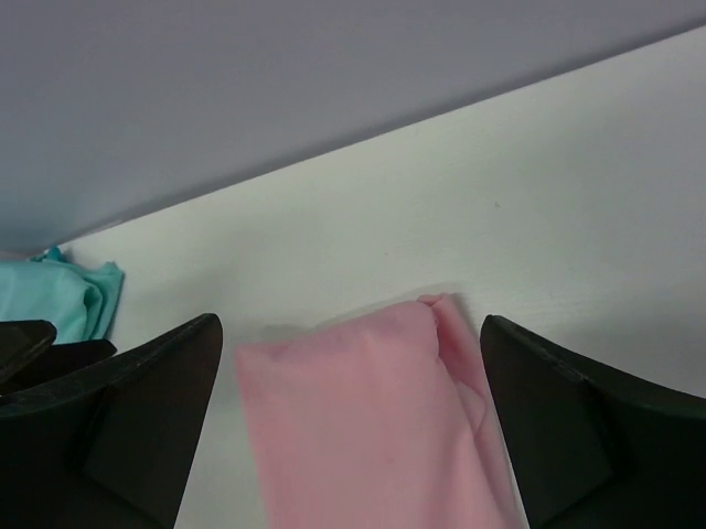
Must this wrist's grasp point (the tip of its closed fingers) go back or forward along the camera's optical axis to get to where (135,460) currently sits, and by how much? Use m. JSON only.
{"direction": "back", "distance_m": 0.057}

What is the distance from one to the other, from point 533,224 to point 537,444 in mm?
252

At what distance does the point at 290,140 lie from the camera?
1.339 feet

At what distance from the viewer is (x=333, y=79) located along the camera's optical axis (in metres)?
0.323

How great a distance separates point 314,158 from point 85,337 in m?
0.361

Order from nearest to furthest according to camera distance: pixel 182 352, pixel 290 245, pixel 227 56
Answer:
pixel 182 352, pixel 227 56, pixel 290 245

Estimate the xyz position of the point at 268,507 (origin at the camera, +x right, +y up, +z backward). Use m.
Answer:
(-0.074, -0.220, -0.387)

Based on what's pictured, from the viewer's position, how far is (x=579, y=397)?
82 millimetres

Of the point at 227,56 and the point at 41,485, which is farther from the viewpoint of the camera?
the point at 227,56

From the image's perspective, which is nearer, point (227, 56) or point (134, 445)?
point (134, 445)

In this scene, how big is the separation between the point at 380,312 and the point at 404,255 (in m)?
0.059

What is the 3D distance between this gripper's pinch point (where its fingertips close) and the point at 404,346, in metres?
0.165

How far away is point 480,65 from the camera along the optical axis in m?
0.319

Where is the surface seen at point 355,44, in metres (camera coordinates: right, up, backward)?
(0.003, 0.146, -0.288)

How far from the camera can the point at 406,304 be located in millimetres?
328

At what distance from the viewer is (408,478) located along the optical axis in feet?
0.992

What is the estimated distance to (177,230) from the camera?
517 mm

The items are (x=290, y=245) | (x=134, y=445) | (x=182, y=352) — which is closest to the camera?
(x=134, y=445)

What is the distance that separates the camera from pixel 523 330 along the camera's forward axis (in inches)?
4.74

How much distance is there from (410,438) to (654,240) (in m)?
0.211

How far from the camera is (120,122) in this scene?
1.165 ft

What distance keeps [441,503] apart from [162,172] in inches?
15.65

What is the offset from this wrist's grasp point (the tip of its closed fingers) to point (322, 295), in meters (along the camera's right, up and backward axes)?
(-0.023, -0.012, -0.253)

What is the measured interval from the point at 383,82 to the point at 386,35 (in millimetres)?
50

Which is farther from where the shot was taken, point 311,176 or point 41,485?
point 311,176

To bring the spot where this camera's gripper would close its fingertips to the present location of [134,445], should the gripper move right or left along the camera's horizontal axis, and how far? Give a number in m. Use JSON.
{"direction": "left", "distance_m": 0.043}

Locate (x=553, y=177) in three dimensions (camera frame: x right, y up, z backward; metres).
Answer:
(0.151, 0.064, -0.323)
